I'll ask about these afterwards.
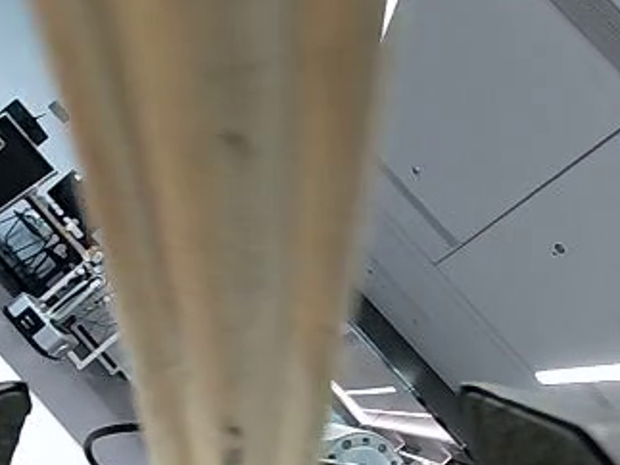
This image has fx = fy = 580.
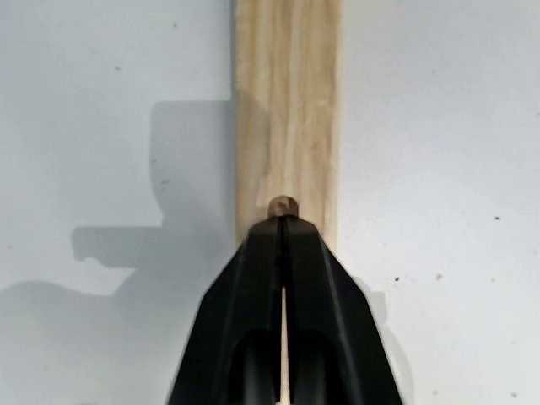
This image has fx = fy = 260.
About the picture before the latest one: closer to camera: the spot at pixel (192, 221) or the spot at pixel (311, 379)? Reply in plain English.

Looking at the spot at pixel (192, 221) and the spot at pixel (311, 379), the camera sits closer to the spot at pixel (192, 221).

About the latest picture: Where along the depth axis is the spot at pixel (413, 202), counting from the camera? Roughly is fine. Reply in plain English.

From the look of it, the spot at pixel (413, 202) is 4 inches from the camera.

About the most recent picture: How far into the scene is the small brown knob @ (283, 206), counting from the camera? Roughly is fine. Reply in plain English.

In camera coordinates, the small brown knob @ (283, 206) has a depth of 4 inches.

